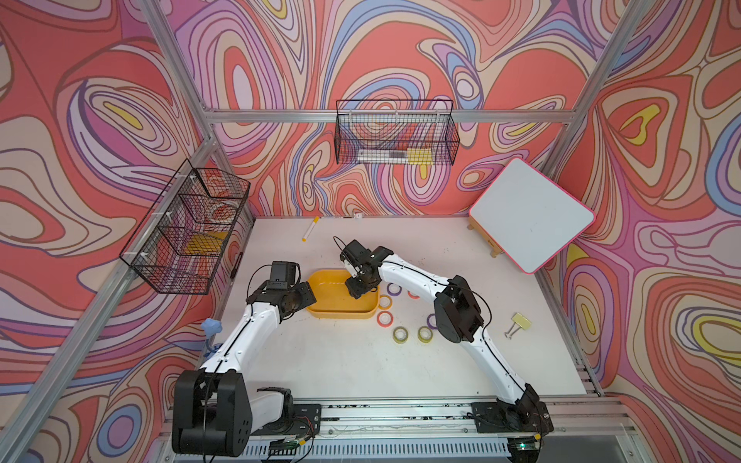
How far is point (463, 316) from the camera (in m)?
0.621
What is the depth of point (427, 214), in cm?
126.1
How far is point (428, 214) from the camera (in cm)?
126.2
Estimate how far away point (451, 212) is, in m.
1.254
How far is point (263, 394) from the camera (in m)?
0.615
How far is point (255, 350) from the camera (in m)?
0.506
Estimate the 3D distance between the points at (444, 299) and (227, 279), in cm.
85.7
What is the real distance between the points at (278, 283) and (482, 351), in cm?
49.2
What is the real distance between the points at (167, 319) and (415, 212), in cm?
95.8
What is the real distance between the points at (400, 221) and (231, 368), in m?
0.929
